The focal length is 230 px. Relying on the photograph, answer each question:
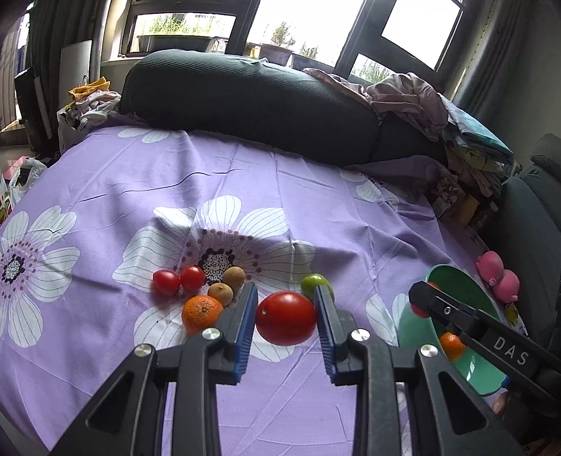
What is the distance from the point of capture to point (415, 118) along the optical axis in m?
0.555

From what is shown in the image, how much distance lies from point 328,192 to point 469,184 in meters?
0.582

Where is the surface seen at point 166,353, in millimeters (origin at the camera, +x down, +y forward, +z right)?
(46, 69, -43)

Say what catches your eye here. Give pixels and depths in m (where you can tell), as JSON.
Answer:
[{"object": "red tomato", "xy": [285, 318], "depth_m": 0.102}, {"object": "purple flowered sheet", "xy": [100, 318], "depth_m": 0.156}, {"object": "dark bolster cushion", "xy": [250, 100], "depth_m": 0.511}, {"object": "green fruit", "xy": [311, 283]}, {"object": "pink toy", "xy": [499, 275]}]

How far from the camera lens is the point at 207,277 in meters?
0.251

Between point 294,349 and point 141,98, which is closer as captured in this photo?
point 294,349

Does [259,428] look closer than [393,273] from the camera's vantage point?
Yes

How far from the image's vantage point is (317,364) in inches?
8.12

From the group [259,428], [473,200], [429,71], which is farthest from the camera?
[429,71]

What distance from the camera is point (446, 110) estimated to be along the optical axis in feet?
1.539

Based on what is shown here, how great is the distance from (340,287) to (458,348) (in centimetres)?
19.7

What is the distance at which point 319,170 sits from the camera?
0.523m

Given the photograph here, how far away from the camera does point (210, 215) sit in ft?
0.957

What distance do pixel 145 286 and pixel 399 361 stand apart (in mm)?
229

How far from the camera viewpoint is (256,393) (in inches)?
6.65

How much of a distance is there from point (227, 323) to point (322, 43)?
140.2 centimetres

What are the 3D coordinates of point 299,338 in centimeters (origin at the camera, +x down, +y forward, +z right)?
(5.4, 10.4, 0.9)

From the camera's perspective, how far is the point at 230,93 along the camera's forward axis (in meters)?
0.499
